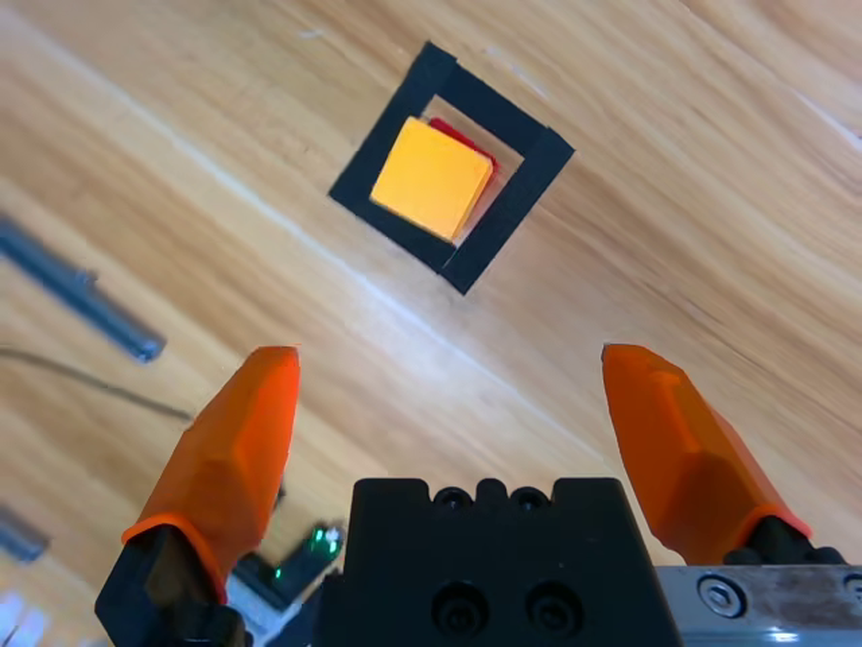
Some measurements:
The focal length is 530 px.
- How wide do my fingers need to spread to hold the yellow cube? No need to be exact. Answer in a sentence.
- It measures about 43 mm.
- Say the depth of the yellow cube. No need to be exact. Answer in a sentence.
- Its depth is about 227 mm.
